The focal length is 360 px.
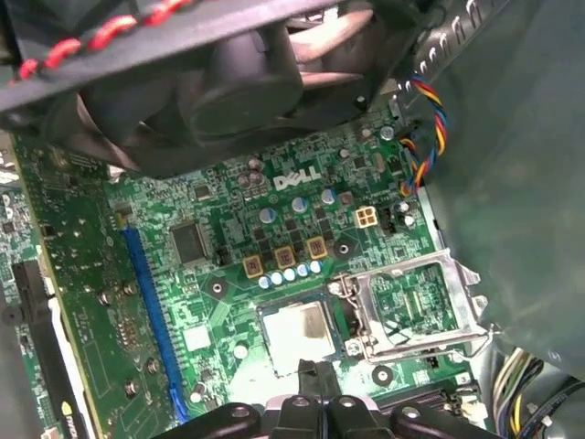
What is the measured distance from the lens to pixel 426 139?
0.194 m

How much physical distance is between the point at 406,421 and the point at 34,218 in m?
0.144

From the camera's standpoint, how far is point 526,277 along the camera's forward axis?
5.57 inches

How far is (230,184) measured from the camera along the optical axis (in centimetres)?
20.7

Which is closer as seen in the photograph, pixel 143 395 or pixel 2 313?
pixel 143 395

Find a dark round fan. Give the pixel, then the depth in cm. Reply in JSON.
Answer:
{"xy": [228, 92], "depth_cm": 9.5}

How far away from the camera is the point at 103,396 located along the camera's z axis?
5.50 inches

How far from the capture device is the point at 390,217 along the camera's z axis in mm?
199

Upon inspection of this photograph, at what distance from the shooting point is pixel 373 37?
4.33 inches

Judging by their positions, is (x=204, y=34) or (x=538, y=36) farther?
(x=538, y=36)

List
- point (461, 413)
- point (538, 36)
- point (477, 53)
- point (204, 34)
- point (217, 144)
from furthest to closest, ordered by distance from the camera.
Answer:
point (461, 413)
point (217, 144)
point (477, 53)
point (538, 36)
point (204, 34)

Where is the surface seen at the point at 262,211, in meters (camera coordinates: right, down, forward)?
(-0.017, -0.007, 0.200)

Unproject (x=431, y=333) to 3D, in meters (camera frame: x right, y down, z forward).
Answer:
(0.079, 0.062, 0.205)

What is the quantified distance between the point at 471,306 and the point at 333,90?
4.93 inches

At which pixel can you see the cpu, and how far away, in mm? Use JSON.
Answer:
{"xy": [297, 334], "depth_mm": 200}

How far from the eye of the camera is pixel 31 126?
0.074m

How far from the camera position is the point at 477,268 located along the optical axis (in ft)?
0.593

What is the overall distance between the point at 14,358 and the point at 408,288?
22.9 centimetres
